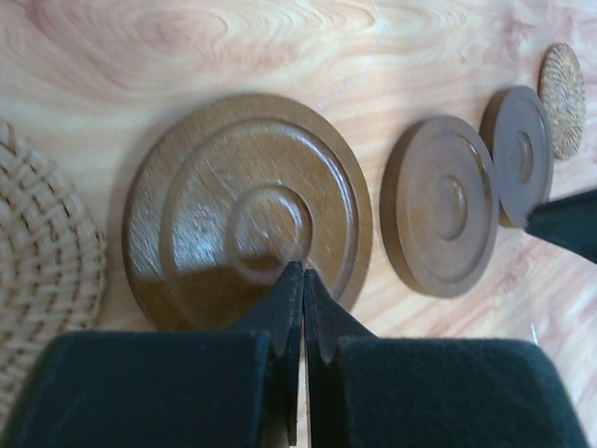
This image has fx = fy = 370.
Q: Align with the woven coaster at pixel column 37, row 252: left or right?
1. left
2. right
A: 1
